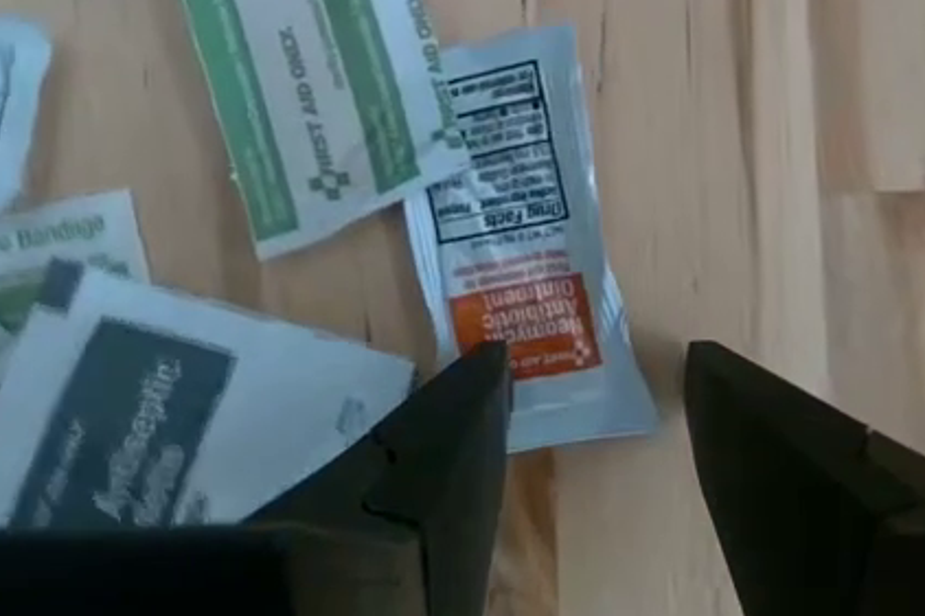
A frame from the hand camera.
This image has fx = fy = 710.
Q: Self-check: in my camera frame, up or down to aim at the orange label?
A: Go up.
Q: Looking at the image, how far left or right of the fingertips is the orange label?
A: It's 0.5 inches to the left.
